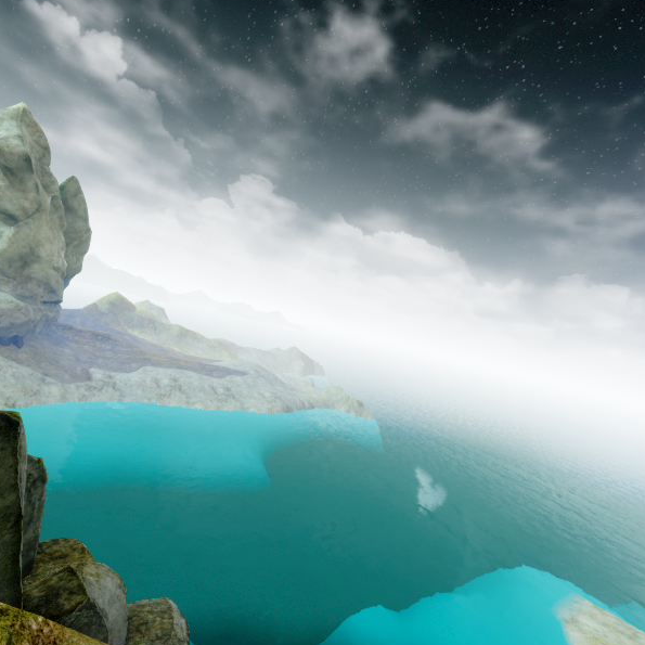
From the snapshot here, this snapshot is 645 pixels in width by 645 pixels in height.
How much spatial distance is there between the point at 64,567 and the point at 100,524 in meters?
24.9

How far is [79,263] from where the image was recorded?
2348 inches

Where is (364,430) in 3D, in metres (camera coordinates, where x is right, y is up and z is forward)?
(7.56, -19.24, 61.90)

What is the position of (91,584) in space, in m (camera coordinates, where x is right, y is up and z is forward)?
(-6.54, -7.45, 10.12)

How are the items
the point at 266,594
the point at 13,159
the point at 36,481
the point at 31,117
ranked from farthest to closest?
1. the point at 31,117
2. the point at 13,159
3. the point at 266,594
4. the point at 36,481

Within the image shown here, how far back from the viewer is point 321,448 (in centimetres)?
5895

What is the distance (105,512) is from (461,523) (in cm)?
4689

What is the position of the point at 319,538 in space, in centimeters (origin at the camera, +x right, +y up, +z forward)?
(-33, -2493, 4073)

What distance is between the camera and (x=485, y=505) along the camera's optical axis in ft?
205

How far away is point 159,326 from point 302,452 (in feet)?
136

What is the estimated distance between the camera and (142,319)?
72332 millimetres

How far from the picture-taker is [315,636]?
28.8 meters

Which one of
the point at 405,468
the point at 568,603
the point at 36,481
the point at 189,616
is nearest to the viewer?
the point at 36,481

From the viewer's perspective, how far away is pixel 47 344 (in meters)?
42.3

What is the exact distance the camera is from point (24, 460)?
7.65m

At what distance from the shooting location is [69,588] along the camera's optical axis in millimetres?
9783

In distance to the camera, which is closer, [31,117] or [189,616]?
[189,616]

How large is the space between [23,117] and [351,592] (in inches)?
2741

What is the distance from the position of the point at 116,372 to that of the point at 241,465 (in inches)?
836

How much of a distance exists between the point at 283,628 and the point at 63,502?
2097 cm

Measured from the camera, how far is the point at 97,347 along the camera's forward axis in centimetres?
5094

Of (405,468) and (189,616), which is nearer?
(189,616)
